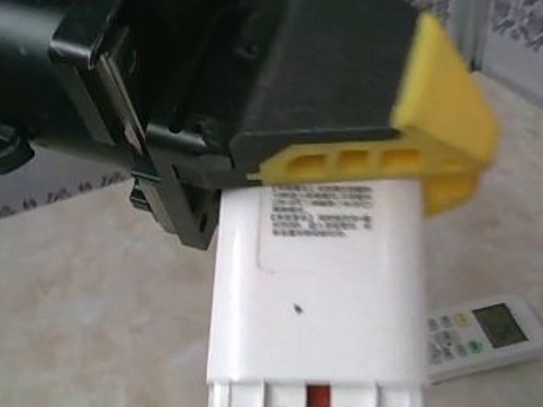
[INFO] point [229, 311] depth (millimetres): 149
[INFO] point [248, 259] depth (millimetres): 153
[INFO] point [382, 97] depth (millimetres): 141
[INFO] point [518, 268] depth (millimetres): 495
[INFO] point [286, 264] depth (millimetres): 152
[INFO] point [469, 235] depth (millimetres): 533
